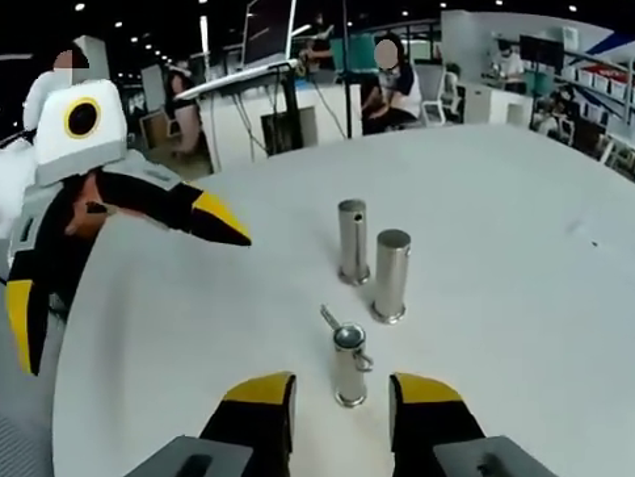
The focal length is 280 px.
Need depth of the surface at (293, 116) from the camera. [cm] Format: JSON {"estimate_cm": 78.0}
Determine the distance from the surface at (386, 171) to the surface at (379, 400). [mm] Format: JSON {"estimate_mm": 335}
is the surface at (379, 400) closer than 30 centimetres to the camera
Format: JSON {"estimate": true}
